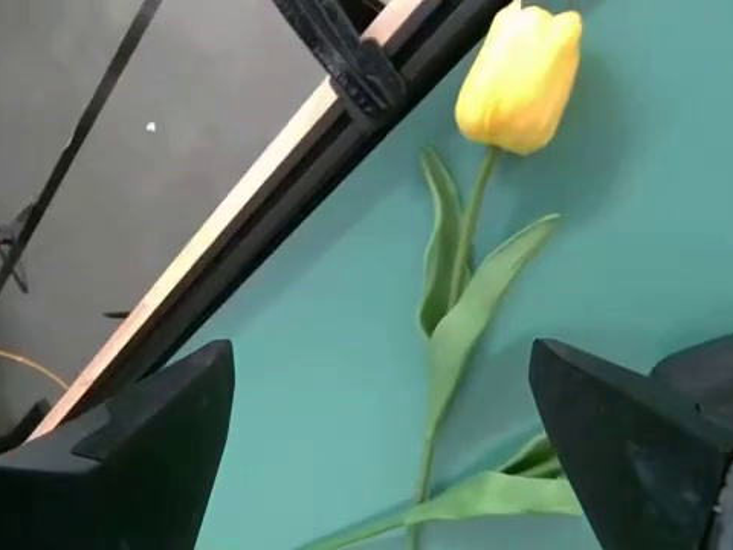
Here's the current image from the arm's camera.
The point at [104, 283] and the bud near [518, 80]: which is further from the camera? The point at [104, 283].
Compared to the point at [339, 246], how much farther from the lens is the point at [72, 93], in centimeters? 163.5cm.
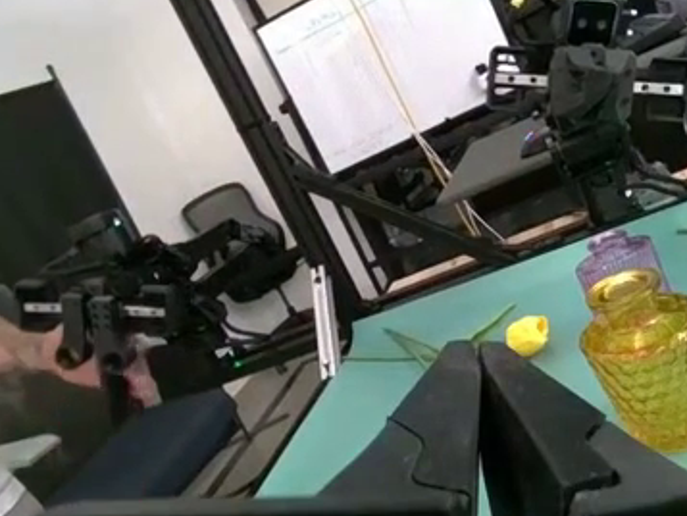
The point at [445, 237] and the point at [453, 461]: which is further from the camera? The point at [445, 237].
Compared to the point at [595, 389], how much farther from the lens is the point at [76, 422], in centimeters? 177.4cm.
